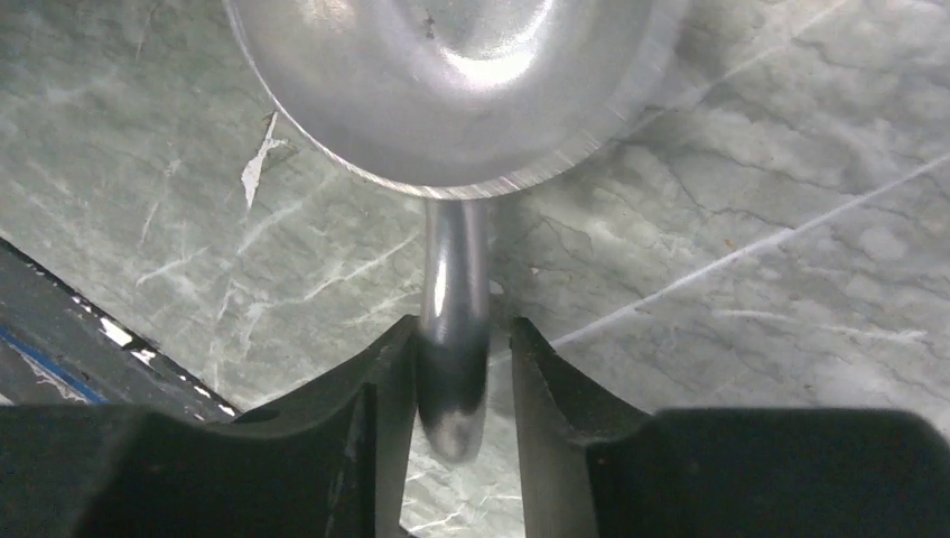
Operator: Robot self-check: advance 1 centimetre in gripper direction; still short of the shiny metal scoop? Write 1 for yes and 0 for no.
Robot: 1
